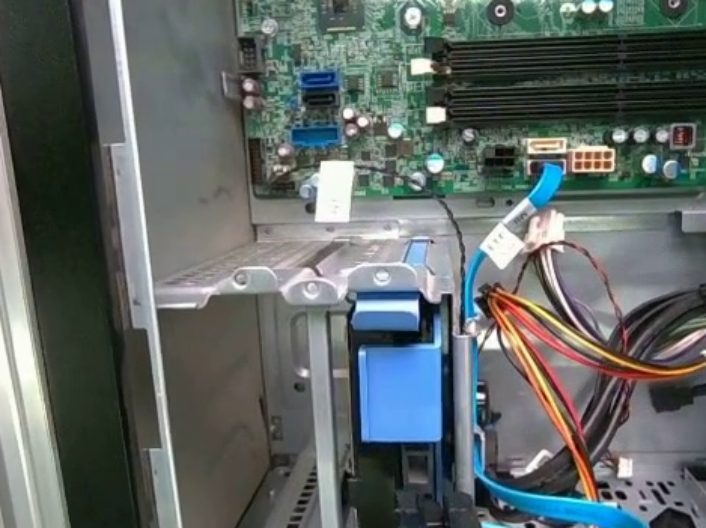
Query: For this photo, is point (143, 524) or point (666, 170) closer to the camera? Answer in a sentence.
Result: Point (143, 524) is closer to the camera.
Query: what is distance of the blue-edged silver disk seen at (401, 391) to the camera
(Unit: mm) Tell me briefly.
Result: Depth: 153 mm.
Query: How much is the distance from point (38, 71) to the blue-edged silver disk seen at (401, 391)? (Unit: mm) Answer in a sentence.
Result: They're about 112 mm apart.
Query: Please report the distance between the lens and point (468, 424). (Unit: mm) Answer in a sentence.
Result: That's 163 mm.
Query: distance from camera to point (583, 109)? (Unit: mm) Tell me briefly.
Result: Estimated at 261 mm.
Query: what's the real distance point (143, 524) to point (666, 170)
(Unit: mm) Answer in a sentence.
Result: I'd say 246 mm.
